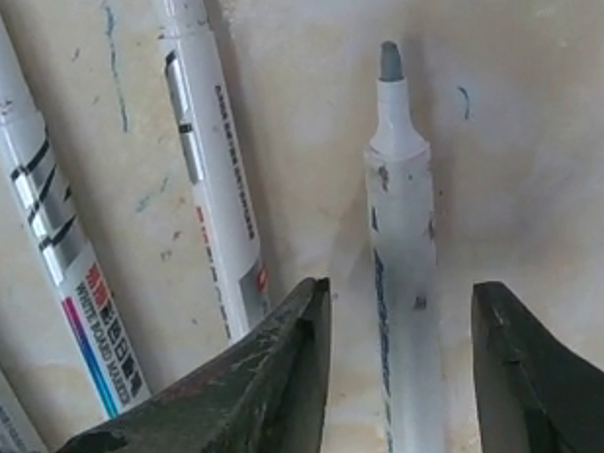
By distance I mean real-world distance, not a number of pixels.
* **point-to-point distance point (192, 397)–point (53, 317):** 9.2 cm.
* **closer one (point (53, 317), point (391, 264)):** Point (391, 264).
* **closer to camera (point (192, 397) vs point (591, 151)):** Point (192, 397).
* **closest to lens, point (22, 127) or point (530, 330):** Point (530, 330).
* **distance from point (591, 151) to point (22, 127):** 10.7 cm.
